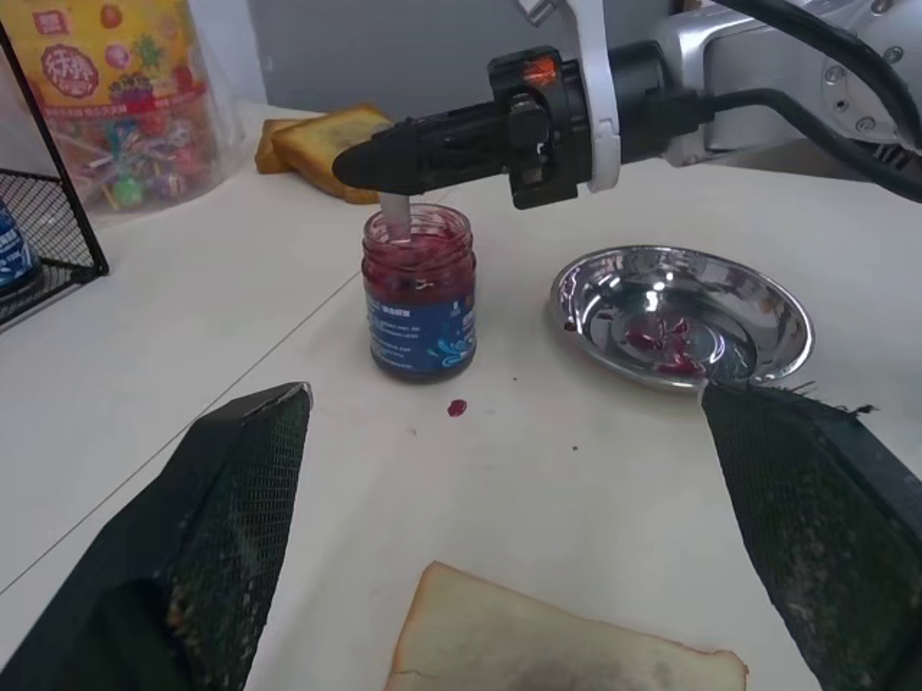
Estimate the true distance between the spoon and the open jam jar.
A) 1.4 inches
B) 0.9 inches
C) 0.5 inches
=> A
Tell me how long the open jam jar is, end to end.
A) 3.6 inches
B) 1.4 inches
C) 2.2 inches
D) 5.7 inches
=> A
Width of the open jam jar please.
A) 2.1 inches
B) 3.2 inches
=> A
